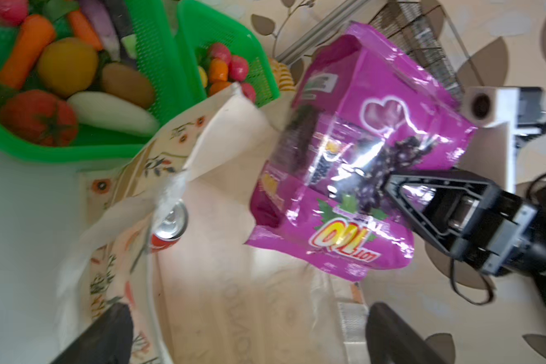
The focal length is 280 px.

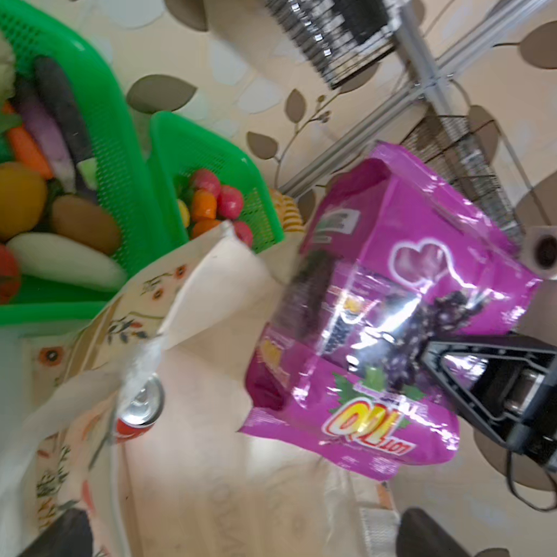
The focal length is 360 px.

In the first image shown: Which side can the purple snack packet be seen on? right
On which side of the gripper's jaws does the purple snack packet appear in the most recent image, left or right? right
